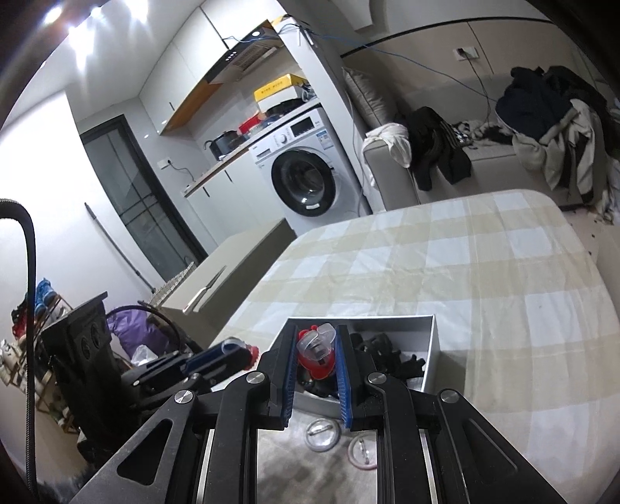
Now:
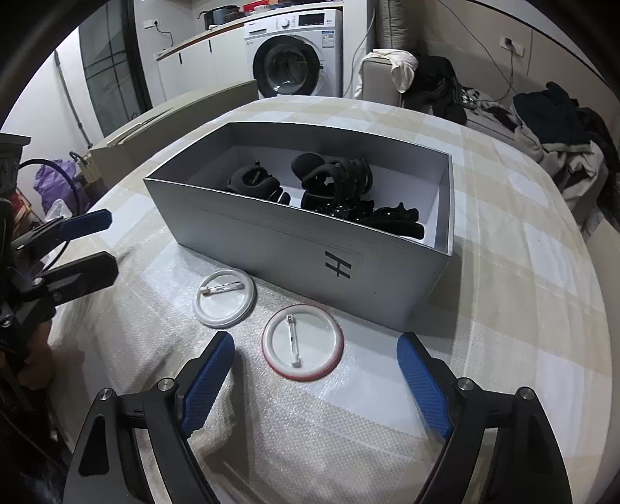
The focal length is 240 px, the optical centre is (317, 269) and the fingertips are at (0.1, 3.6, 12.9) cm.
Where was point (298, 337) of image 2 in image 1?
[366, 448]
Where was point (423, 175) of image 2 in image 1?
[423, 330]
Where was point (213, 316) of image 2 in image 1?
[317, 445]
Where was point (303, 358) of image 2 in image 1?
[370, 458]
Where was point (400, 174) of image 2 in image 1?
[407, 332]
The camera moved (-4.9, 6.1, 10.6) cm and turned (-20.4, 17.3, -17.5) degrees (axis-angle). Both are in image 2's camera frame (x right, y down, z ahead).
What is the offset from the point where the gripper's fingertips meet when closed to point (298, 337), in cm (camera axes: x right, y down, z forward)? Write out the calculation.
Match in image 1: (366, 448)
Lens distortion: significant, but it mostly cancels in the depth
Without the rotation = (366, 448) rotated by (20.4, -17.3, 17.5) degrees = (255, 336)
Parallax in x = 255 − 298 = -43 px
Pixels from centre = 255 − 317 = -62 px
Depth = (focal length × move right − pixels from centre × move ahead) ÷ parallax = (240 × (-4.9) − (-62) × 10.6) ÷ (-43) = (-1176 − (-657.2)) ÷ (-43) = -518.8 ÷ (-43) = 12.1 cm
Right of the camera = (x − centre x) × depth ÷ focal length = (298 − 317) × 12.1 ÷ 240 = -1.0 cm
Down from the camera = (y − centre y) × depth ÷ focal length = (337 − 269) × 12.1 ÷ 240 = 3.4 cm
Offset = (right, down, depth) − fingertips = (-1.0, 3.4, 12.1) − (0.1, 3.6, 12.9) = (-1.1, -0.2, -0.8) cm
Between the fingers? yes
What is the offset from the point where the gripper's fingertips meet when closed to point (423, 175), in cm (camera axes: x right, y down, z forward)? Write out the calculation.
Match in image 1: (423, 330)
Lens distortion: significant, but it mostly cancels in the depth
Without the rotation = (423, 330) rotated by (20.4, -17.3, 17.5) degrees = (334, 258)
Parallax in x = 334 − 423 = -89 px
Pixels from centre = 334 − 317 = 17 px
Depth = (focal length × move right − pixels from centre × move ahead) ÷ parallax = (240 × (-4.9) − 17 × 10.6) ÷ (-89) = (-1176 − 180.2) ÷ (-89) = -1356.2 ÷ (-89) = 15.2 cm
Right of the camera ≈ 7.7 cm
Down from the camera ≈ -6.9 cm
Offset = (right, down, depth) − fingertips = (7.7, -6.9, 15.2) − (0.1, 3.6, 12.9) = (7.6, -10.5, 2.3) cm
Between the fingers? no
